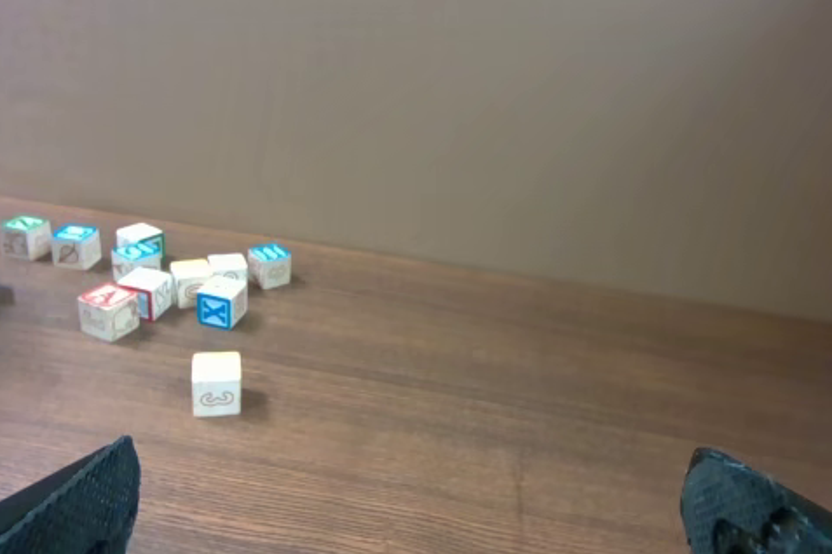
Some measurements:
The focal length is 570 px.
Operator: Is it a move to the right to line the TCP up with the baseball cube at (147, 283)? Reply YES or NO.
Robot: NO
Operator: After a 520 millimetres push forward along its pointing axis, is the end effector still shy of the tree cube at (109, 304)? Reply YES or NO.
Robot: NO
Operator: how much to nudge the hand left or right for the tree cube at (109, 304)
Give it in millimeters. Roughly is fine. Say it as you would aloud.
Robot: two hundred twenty-eight millimetres left
